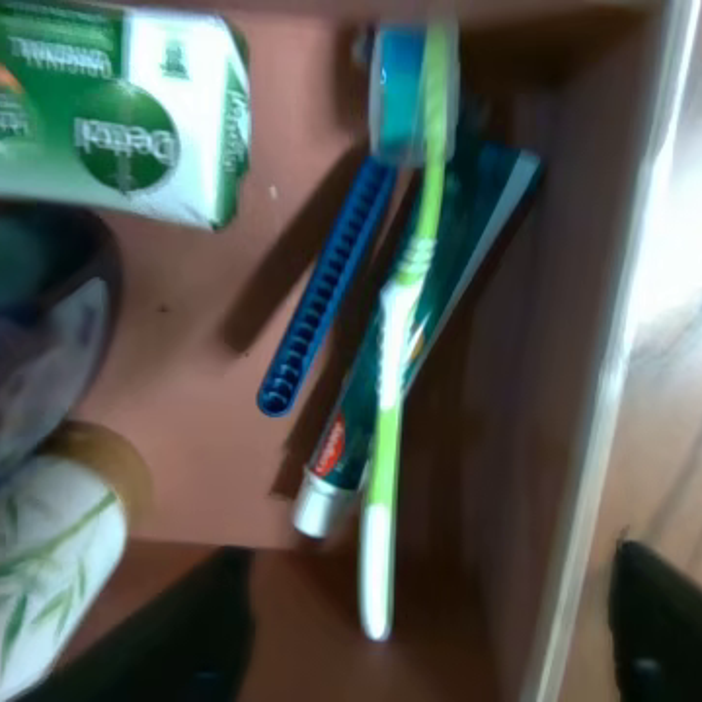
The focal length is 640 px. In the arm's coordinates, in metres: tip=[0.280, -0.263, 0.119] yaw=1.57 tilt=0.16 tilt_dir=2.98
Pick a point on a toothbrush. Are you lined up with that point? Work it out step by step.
Toothbrush: at (400, 293)
Going straight down, the gripper lands at: (406, 370)
Offset right in the image ≈ -0.002 m
Offset up in the image ≈ 0.023 m
Image right, in the arm's axes = (cos(yaw), sin(yaw)) = (cos(1.57), sin(1.57)) = (0.001, 1.000)
Image up, in the arm's axes = (-sin(yaw), cos(yaw)) = (-1.000, 0.001)
Move = offset right × image right + offset up × image up = -0.002 × (0.001, 1.000) + 0.023 × (-1.000, 0.001) = (-0.023, -0.002) m
Target = tip + move = (0.280, -0.263) + (-0.023, -0.002) = (0.257, -0.265) m
Distance to move = √((-0.023)² + (-0.002)²) = 0.023 m
Lined up (within 0.02 m)? 0.023 ≥ 0.02, so no
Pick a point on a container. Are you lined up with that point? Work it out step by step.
Container: at (548, 47)
Going straight down, the gripper lands at: (406, 370)
Offset right in the image ≈ 0.042 m
Offset up in the image ≈ 0.092 m
Image right, in the arm's axes = (cos(yaw), sin(yaw)) = (cos(1.57), sin(1.57)) = (0.001, 1.000)
Image up, in the arm's axes = (-sin(yaw), cos(yaw)) = (-1.000, 0.001)
Move = offset right × image right + offset up × image up = 0.042 × (0.001, 1.000) + 0.092 × (-1.000, 0.001) = (-0.092, 0.042) m
Target = tip + move = (0.280, -0.263) + (-0.092, 0.042) = (0.188, -0.221) m
Distance to move = √((-0.092)² + 0.042²) = 0.101 m
Lined up (within 0.02 m)? 0.101 ≥ 0.02, so no
